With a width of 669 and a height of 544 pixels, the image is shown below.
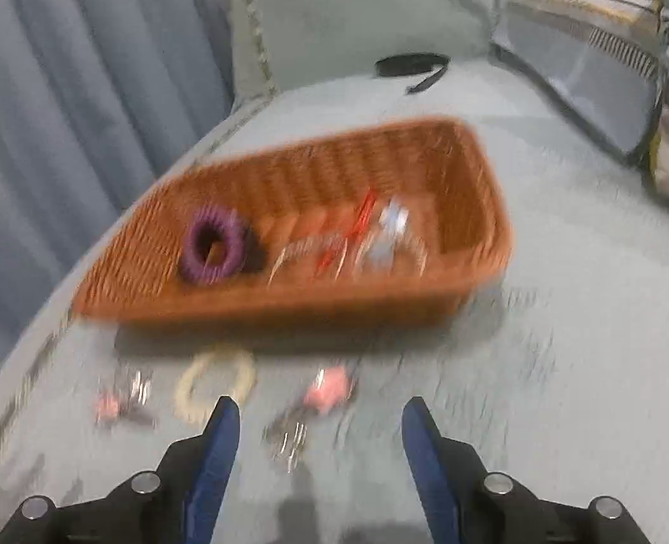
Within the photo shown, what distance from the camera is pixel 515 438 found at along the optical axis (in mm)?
158

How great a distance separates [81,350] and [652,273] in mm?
478

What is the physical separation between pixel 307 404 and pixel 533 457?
120 mm

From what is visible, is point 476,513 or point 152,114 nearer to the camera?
point 476,513

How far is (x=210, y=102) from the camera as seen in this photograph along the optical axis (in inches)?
40.55

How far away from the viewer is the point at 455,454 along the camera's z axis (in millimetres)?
86

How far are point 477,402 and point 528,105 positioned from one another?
1.744 feet

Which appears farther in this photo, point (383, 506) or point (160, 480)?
point (383, 506)

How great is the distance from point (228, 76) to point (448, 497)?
1.29 m

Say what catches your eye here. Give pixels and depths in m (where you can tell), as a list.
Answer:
- black strap (411, 67): 0.853 m
- orange wicker basket (287, 311)
- cream ring (214, 387)
- purple ring (212, 244)

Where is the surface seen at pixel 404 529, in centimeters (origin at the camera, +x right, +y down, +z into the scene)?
(3.1, 10.8, 13.9)

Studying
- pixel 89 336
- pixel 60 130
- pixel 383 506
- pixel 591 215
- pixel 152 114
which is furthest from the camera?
pixel 152 114

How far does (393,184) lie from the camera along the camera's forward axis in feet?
1.06

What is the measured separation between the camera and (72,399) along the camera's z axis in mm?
254

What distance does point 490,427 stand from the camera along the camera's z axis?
6.54 inches

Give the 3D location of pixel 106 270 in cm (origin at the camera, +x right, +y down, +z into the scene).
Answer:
(-18.3, -0.6, 27.9)

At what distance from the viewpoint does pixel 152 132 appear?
792 mm

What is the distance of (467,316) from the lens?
0.732 ft
